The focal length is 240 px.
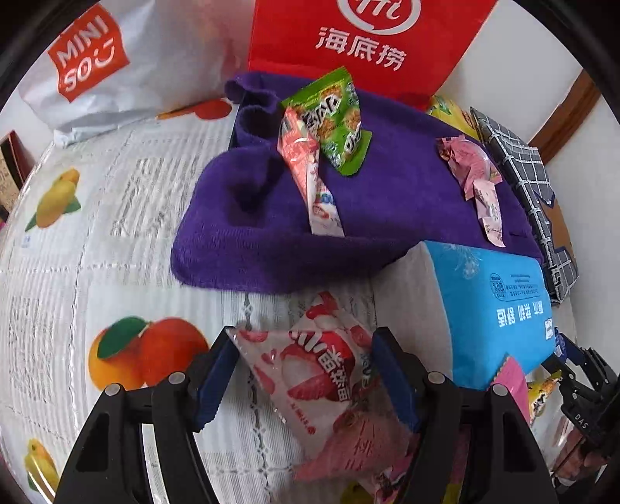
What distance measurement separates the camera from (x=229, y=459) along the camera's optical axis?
0.09 m

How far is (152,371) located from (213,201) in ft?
0.32

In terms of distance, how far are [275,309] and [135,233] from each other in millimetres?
107

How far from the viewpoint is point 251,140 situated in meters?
0.13

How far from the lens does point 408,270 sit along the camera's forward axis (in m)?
0.11

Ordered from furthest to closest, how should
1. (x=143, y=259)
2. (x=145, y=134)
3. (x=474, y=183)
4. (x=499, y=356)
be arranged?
(x=474, y=183), (x=145, y=134), (x=143, y=259), (x=499, y=356)

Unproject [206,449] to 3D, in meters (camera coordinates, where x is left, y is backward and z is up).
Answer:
(0.052, -0.091, -0.095)

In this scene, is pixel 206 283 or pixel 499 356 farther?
pixel 206 283

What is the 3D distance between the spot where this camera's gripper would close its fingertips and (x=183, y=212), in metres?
0.11

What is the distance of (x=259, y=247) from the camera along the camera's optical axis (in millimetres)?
106

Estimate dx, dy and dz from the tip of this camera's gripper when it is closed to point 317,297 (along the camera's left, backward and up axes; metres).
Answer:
(-0.007, -0.004, 0.019)

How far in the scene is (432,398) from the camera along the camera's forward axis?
0.07 meters

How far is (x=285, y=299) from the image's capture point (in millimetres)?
135

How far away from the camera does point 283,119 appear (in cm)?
15.6

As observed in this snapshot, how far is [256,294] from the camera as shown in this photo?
13.2cm

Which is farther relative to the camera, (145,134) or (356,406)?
(145,134)

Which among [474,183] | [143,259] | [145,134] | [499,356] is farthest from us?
[474,183]

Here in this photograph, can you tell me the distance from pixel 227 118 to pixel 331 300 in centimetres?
19.8

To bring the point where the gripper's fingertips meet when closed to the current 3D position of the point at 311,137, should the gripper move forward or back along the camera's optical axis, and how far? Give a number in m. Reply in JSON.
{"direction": "forward", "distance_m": 0.023}

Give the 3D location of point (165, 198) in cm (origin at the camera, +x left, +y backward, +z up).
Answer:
(10.0, -14.2, 5.0)

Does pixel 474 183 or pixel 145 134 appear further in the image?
pixel 474 183

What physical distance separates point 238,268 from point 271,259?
18 mm

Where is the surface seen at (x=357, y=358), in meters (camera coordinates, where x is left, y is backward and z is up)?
(-0.023, -0.103, -0.041)

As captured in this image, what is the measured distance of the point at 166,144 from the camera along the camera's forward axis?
0.534ft

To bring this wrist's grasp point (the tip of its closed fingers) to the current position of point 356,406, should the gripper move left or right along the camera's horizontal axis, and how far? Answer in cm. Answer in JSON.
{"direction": "right", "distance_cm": 2.4}

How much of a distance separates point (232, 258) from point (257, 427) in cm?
8.9

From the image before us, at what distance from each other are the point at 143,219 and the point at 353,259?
5.46 inches
